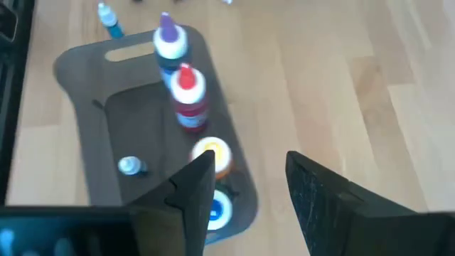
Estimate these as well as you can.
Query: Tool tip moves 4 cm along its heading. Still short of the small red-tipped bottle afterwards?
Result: yes
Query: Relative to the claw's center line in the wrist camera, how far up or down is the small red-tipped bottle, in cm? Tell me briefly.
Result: You need 1.7 cm up.
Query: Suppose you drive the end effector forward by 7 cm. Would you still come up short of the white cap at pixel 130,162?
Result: yes
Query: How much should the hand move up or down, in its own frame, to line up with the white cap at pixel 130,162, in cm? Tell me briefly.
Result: It's 5.3 cm down.
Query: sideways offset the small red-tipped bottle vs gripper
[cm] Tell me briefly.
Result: It's 4.3 cm left.
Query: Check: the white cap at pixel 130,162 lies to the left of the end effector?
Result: yes
